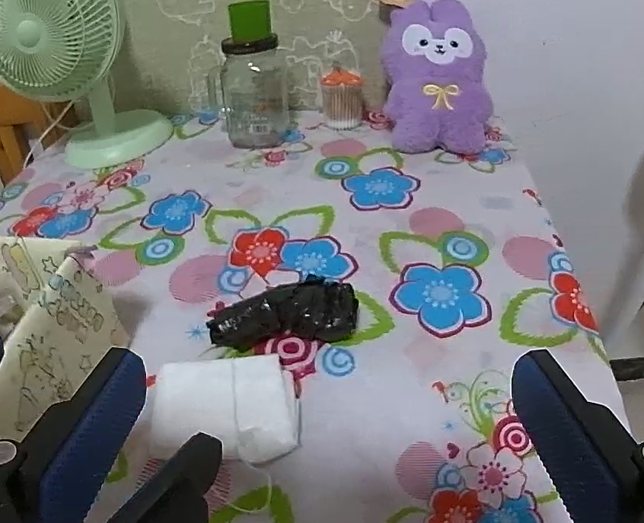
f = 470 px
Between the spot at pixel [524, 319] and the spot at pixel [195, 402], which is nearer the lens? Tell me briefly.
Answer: Pretty sure it's the spot at pixel [195, 402].
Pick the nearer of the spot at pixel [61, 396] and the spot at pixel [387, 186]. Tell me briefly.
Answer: Should be the spot at pixel [61, 396].
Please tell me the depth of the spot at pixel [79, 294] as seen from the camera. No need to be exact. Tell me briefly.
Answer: It's roughly 0.27 m from the lens.
